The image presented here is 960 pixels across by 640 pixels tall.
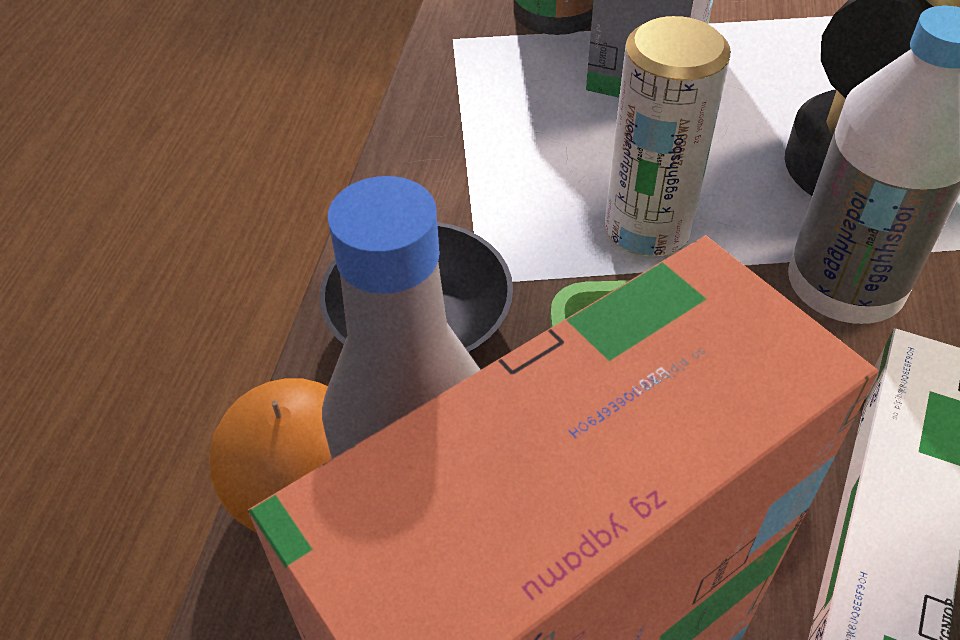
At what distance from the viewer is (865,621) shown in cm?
38.1

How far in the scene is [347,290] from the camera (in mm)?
272

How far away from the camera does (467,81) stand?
681 millimetres

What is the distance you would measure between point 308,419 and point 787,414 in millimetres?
227

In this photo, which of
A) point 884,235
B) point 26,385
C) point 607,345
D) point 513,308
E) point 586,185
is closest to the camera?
point 607,345

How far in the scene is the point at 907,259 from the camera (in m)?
0.491

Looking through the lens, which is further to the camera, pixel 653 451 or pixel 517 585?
pixel 653 451

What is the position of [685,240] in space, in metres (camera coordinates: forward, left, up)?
(0.562, -0.123, 0.047)

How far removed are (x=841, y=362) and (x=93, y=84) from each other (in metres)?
2.061

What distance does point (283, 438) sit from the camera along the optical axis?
16.03 inches

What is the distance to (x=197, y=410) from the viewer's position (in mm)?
1473

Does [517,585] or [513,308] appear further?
[513,308]

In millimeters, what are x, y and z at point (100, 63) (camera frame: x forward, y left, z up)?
(2075, 837, 566)

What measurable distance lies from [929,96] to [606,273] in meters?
0.197

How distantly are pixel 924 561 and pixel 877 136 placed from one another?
0.195 m

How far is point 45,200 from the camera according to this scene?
1.791 metres

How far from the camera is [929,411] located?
0.446m

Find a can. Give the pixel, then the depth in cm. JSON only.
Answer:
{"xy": [664, 132], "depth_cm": 49.0}
